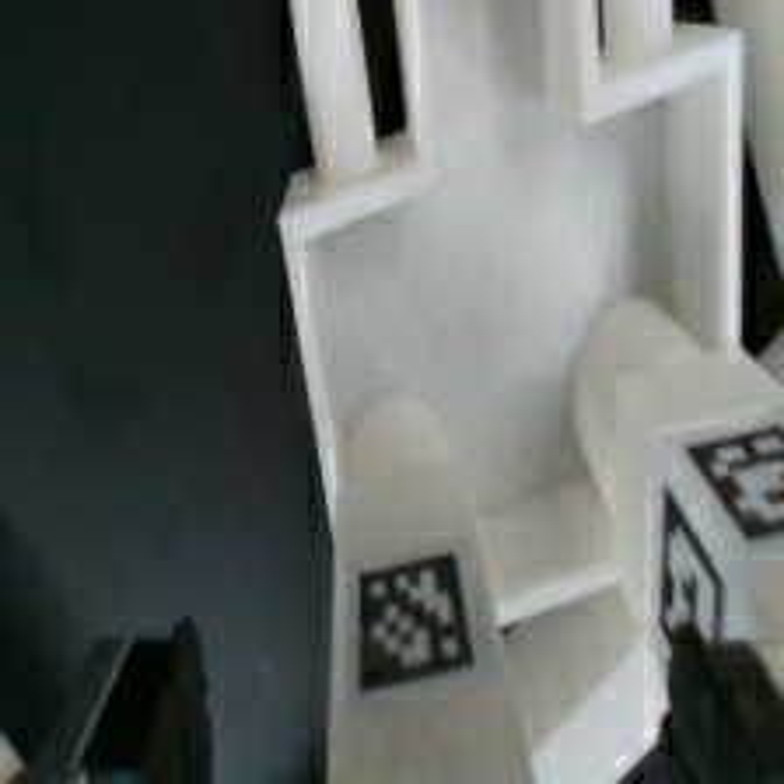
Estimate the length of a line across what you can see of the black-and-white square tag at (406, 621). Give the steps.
Physical size ≈ 1.9 cm
Edge pixels: (361, 631), (464, 610)
Size in the image = √((464 − 361)² + (631 − 610)²) = 105 px
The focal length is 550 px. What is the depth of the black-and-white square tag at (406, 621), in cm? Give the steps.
Distance = focal length × physical size / size in the image = 550 × 1.9 / 105 = 10.0 cm
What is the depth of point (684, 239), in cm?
14.3
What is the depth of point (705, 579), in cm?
10.0
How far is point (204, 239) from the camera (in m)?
0.147
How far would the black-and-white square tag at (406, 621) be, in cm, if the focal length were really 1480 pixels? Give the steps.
Distance = focal length × physical size / size in the image = 1480 × 1.9 / 105 = 26.8 cm
